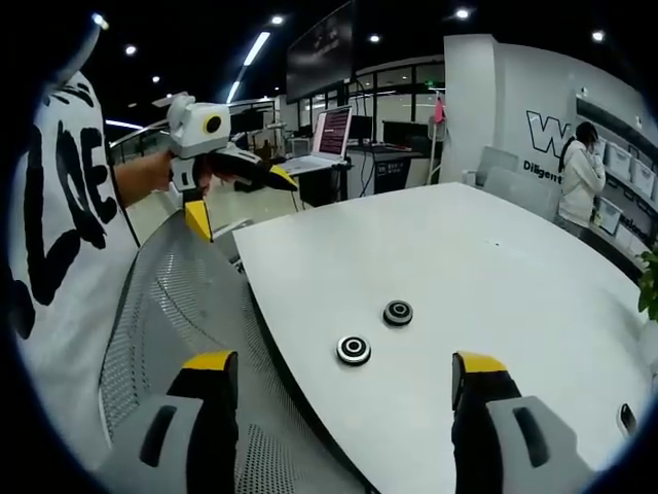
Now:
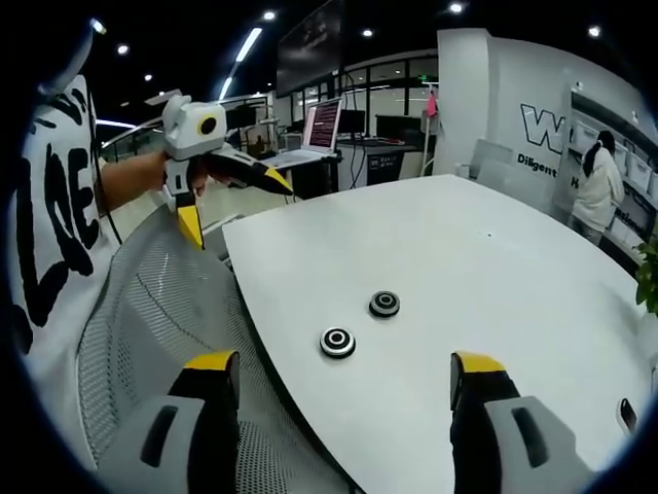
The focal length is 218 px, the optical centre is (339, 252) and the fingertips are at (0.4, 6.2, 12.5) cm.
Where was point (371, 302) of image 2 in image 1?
[385, 310]
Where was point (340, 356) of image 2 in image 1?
[356, 364]
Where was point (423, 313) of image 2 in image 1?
[434, 321]
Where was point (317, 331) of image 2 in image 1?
[333, 340]
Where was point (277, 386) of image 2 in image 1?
[291, 390]
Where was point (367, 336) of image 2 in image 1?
[382, 344]
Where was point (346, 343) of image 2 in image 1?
[363, 351]
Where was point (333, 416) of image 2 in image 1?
[349, 420]
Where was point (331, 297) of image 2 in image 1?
[345, 306]
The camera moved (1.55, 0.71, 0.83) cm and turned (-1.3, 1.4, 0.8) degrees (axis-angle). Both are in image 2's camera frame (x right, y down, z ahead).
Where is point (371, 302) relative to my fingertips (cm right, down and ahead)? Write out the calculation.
Match in image 1: (385, 310)
Lens distortion: small
Without the rotation = (385, 310) rotated by (1.3, -1.4, -0.8) degrees = (380, 304)
Shift in x = 380 - 371 = 9 px, too small to triangulate
Estimated depth ≈ 30.3 cm
Right of the camera = (x - centre x) · depth / focal length = (371 - 339) · 30.3 / 218 = 4.4 cm
Down from the camera = (y - centre y) · depth / focal length = (302 - 252) · 30.3 / 218 = 6.9 cm
From the fingertips = (right, down, depth) - fingertips = (4.4, 6.9, 30.3) - (0.4, 6.2, 12.5) = (4.0, 0.7, 17.8) cm
If I closed now, would that point be between the fingertips? no
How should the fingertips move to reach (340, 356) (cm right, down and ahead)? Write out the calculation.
Match in image 1: (356, 364)
Lens distortion: too large to triangulate
Estimated depth ≈ 24.0 cm
Right of the camera ≈ 0.1 cm
Down from the camera ≈ 12.5 cm
From the fingertips = (right, down, depth) - fingertips = (0.1, 12.5, 24.0) - (0.4, 6.2, 12.5) = (-0.3, 6.3, 11.5) cm
If I closed now, would that point be between the fingertips? no
